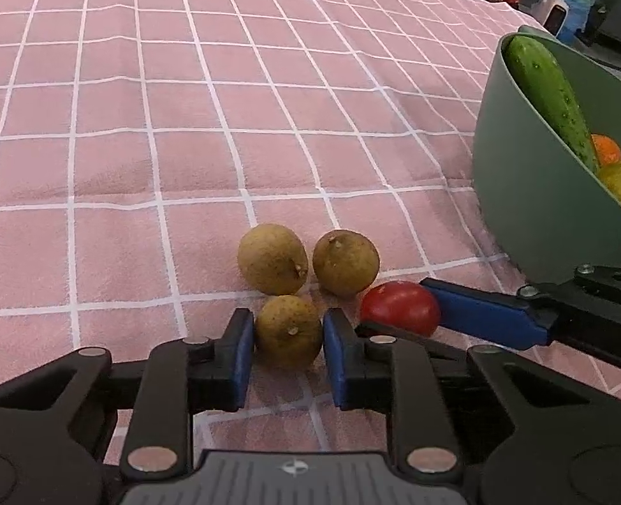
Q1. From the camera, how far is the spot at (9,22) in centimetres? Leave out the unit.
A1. 24.3

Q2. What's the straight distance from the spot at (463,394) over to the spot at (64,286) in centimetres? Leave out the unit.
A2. 14.1

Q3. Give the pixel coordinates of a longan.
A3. (289,332)

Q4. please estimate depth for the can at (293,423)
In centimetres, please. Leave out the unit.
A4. not in this picture

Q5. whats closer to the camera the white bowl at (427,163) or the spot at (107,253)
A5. not in this picture

